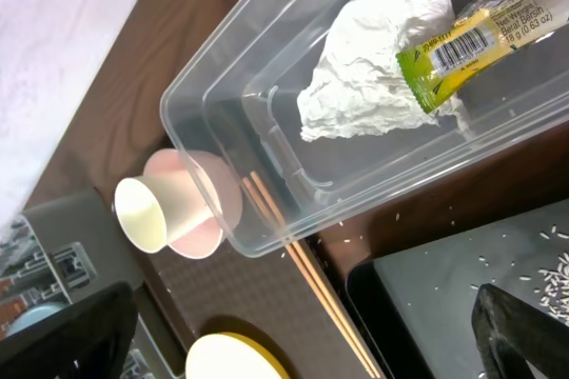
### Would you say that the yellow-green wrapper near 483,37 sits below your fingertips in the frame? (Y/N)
N.

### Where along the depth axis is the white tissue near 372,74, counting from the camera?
I'd estimate 23.8cm.

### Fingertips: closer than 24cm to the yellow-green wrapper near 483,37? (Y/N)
Y.

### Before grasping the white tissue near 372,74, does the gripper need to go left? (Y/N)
N.

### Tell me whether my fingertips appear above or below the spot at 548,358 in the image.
The fingertips appear above the spot at 548,358 in the image.

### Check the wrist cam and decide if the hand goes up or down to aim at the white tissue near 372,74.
Up from the camera's view.

